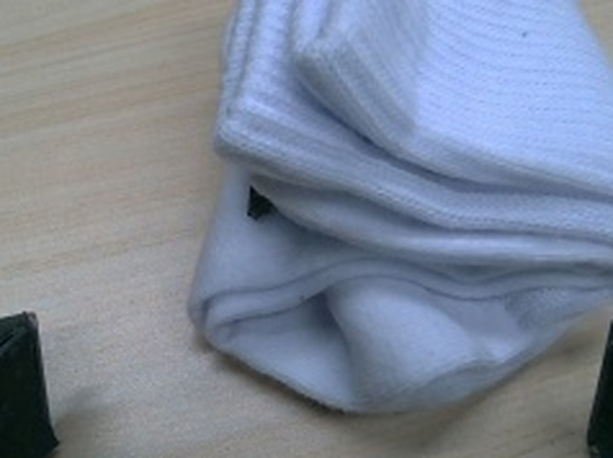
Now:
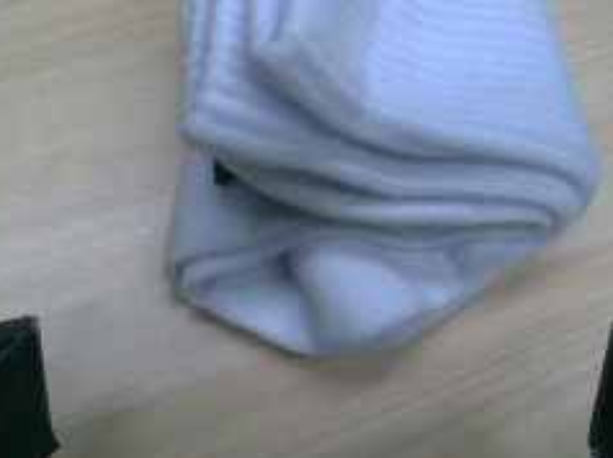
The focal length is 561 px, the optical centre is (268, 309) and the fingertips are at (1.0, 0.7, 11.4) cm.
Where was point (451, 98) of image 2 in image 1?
[509, 126]
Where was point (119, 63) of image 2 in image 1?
[160, 113]
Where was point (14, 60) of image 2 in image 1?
[57, 109]
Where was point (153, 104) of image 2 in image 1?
[191, 151]
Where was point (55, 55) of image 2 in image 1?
[98, 105]
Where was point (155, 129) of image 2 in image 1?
[192, 174]
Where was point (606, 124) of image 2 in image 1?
out of view
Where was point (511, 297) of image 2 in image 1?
[584, 358]
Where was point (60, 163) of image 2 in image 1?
[91, 203]
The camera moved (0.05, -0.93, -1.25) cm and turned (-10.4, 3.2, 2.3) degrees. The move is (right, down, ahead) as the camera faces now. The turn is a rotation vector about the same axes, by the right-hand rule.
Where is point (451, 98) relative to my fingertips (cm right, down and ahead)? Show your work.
In image 1: (509, 126)
Lens distortion: small
Corrected for the turn = (509, 126) rotated by (10.4, -3.2, -2.3) degrees = (481, 1)
Parallax in y = 1 − 98 = -97 px
Pixels from centre = 1 − 309 = -308 px
Depth = (focal length × move down − pixels from centre × move ahead) ÷ parallax = (561 × (-0.93) − (-308) × (-1.25)) ÷ (-97) = (-521.73 − 385) ÷ (-97) = -906.73 ÷ (-97) = 9.3 cm
Right of the camera = (x − centre x) × depth ÷ focal length = (451 − 268) × 9.3 ÷ 561 = 3.0 cm
Down from the camera = (y − centre y) × depth ÷ focal length = (98 − 309) × 9.3 ÷ 561 = -3.5 cm
From the fingertips = (right, down, depth) − fingertips = (3.0, -3.5, 9.3) − (1.0, 0.7, 11.4) = (2.0, -4.2, -2.1) cm
Between the fingers? no
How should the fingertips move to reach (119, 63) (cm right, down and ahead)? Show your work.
In image 1: (160, 113)
Lens distortion: small
Corrected for the turn = (160, 113) rotated by (10.4, -3.2, -2.3) degrees = (105, -8)
Parallax in y = -8 − 63 = -71 px
Pixels from centre = -8 − 309 = -317 px
Depth = (focal length × move down − pixels from centre × move ahead) ÷ parallax = (561 × (-0.93) − (-317) × (-1.25)) ÷ (-71) = (-521.73 − 396.25) ÷ (-71) = -917.98 ÷ (-71) = 12.9 cm
Right of the camera = (x − centre x) × depth ÷ focal length = (119 − 268) × 12.9 ÷ 561 = -3.4 cm
Down from the camera = (y − centre y) × depth ÷ focal length = (63 − 309) × 12.9 ÷ 561 = -5.7 cm
From the fingertips = (right, down, depth) − fingertips = (-3.4, -5.7, 12.9) − (1.0, 0.7, 11.4) = (-4.4, -6.4, 1.5) cm
Between the fingers? no
